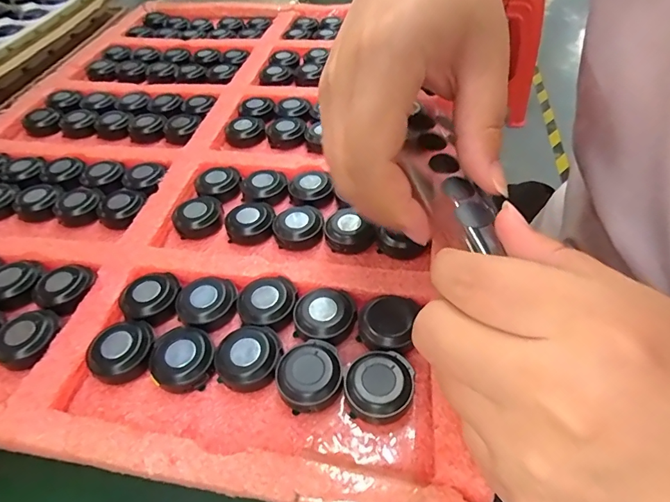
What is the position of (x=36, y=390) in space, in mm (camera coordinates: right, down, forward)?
(-133, 62, 188)

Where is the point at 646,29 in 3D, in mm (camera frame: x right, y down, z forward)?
(147, -105, 200)

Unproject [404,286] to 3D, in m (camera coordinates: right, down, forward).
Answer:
(0.035, 0.018, 0.215)

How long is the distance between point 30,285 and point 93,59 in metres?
0.295

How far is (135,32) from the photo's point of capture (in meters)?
0.469

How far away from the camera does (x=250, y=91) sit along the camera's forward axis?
0.371 metres

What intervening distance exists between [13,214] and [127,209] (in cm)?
8.6

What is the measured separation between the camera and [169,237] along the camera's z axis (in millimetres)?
266

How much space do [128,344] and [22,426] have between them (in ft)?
0.162

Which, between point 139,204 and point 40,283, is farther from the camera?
point 139,204

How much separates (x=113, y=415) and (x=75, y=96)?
312 mm

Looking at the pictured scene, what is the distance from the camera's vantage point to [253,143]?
0.326 metres

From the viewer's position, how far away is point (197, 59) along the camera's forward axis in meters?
0.420

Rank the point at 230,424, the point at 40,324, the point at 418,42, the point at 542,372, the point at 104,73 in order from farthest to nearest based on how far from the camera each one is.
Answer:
1. the point at 104,73
2. the point at 40,324
3. the point at 230,424
4. the point at 418,42
5. the point at 542,372

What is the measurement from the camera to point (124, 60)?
42.8 cm

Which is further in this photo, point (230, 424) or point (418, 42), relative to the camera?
point (230, 424)

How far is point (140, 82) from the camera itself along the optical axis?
0.406m

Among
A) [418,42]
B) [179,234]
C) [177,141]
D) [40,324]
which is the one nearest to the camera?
[418,42]

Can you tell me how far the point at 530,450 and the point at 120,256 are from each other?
221mm

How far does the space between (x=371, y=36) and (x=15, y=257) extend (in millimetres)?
236

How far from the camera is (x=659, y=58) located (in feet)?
0.631

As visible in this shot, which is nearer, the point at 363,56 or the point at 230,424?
the point at 363,56

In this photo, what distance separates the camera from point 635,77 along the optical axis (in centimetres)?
20.6
